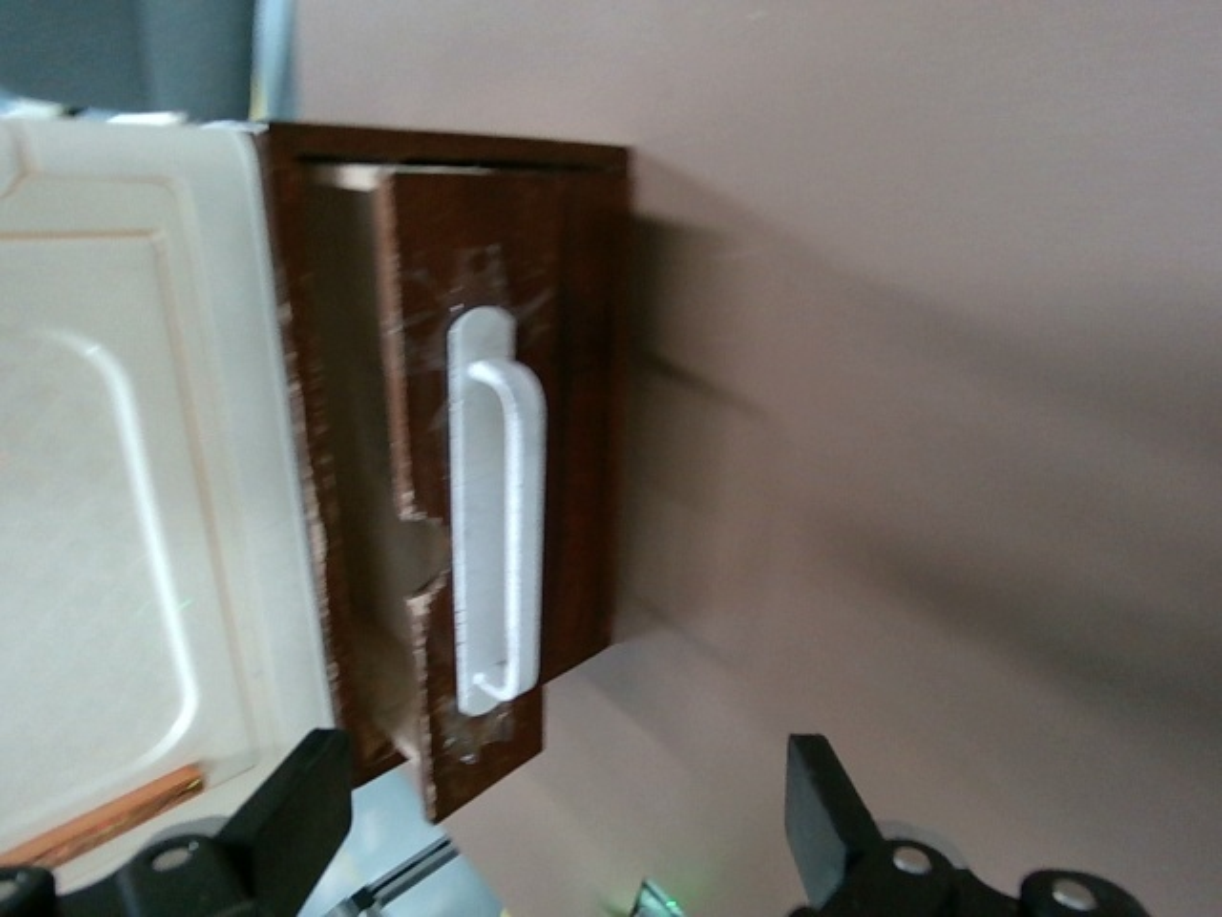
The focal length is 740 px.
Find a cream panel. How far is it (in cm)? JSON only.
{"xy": [115, 459], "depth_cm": 30.9}
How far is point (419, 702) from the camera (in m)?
0.368
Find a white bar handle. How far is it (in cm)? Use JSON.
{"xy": [493, 537], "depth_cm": 35.2}
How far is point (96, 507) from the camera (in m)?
0.313
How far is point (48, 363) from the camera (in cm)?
27.9
